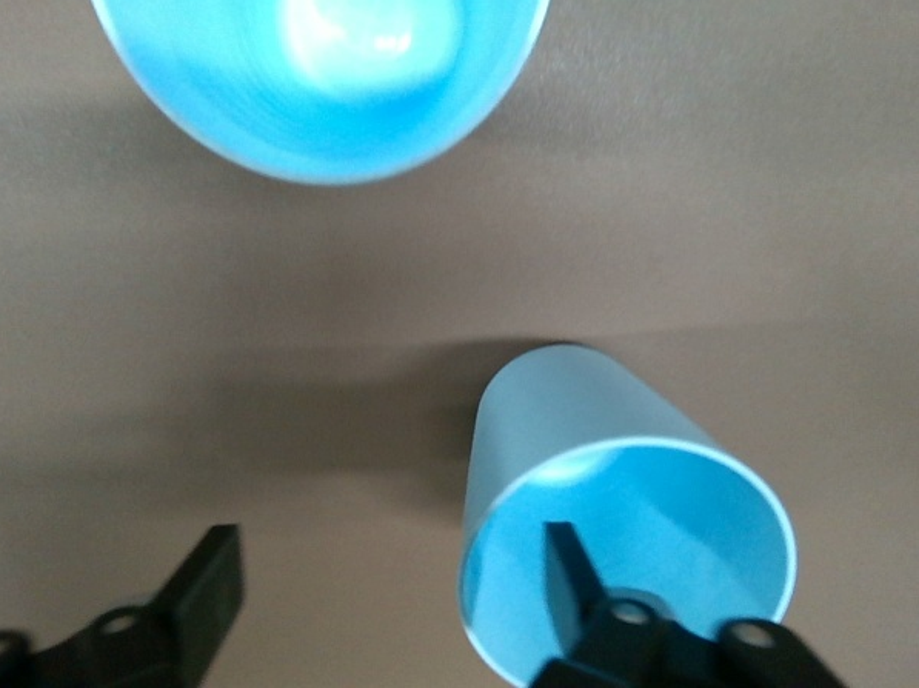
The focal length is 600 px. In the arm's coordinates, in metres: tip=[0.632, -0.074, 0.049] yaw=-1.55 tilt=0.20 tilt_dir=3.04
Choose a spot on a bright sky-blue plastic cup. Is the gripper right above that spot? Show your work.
Bright sky-blue plastic cup: pixel (581, 445)
Where the gripper would land: (405, 437)
Gap right in the picture ~ 0.042 m
Gap up in the picture ~ 0.045 m
Picture right, in the arm's axes = (cos(yaw), sin(yaw)) = (cos(-1.55), sin(-1.55)) = (0.021, -1.000)
Picture up, in the arm's axes = (-sin(yaw), cos(yaw)) = (1.000, 0.021)
Move = gap right * picture right + gap up * picture up = 0.042 * (0.021, -1.000) + 0.045 * (1.000, 0.021) = (0.046, -0.041) m
Goal = tip + move = (0.632, -0.074) + (0.046, -0.041) = (0.678, -0.115) m
Length of the move = sqrt(0.046**2 + (-0.041)**2) = 0.062 m
Lined up (within 0.02 m)? 0.062 >= 0.02, so no
